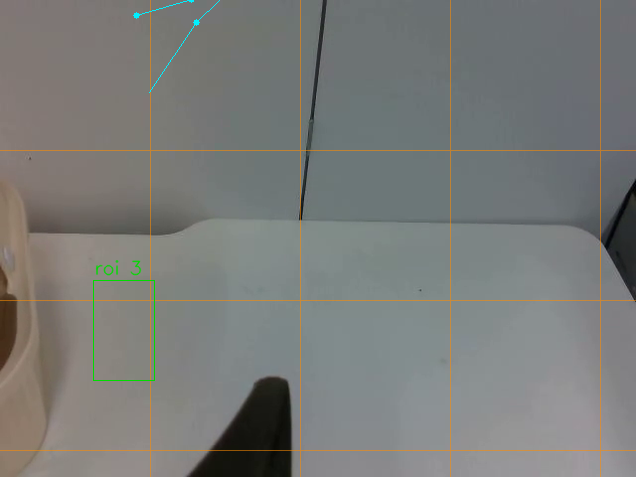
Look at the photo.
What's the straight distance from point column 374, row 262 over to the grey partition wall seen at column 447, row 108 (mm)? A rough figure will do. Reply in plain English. It's about 187 mm.
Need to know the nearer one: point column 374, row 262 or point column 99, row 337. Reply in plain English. Point column 99, row 337, I think.
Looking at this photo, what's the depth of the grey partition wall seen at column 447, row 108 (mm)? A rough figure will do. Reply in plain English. Close to 635 mm.
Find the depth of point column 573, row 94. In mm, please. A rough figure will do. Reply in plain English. Approximately 637 mm.
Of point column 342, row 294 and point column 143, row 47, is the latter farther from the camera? no
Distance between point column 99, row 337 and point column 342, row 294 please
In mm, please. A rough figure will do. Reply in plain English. Around 250 mm, point to point.
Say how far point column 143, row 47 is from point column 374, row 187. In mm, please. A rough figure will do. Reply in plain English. ~292 mm
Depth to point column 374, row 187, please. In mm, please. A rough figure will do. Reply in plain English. It's roughly 708 mm from the lens.
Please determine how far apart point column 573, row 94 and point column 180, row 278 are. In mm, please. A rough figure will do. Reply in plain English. Straight line: 457 mm.
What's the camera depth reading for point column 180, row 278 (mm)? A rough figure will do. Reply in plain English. Depth: 652 mm.
